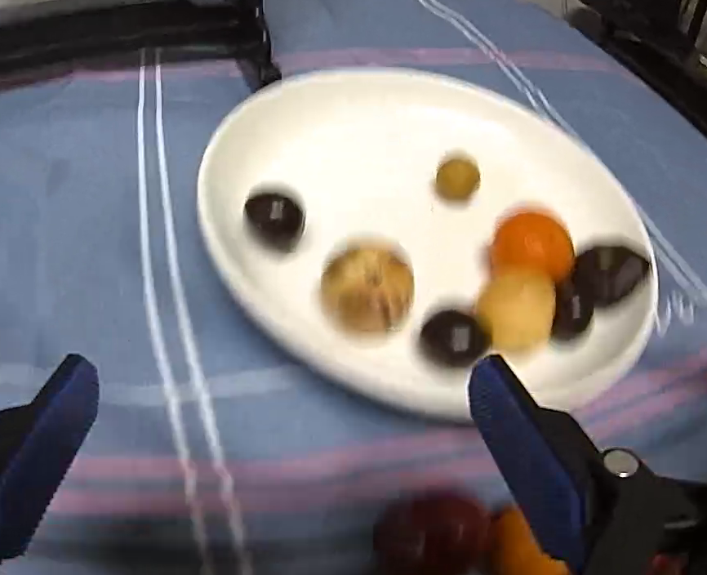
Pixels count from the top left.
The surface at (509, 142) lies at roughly 328 mm from the camera.
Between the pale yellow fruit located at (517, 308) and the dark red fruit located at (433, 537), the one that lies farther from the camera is the pale yellow fruit.
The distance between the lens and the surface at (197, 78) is 354 mm.
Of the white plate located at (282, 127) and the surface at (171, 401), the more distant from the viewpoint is the white plate located at (282, 127).
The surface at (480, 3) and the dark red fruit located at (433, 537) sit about 574 mm from each other.
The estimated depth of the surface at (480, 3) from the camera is 521 mm.
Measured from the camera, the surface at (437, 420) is 206 mm away.
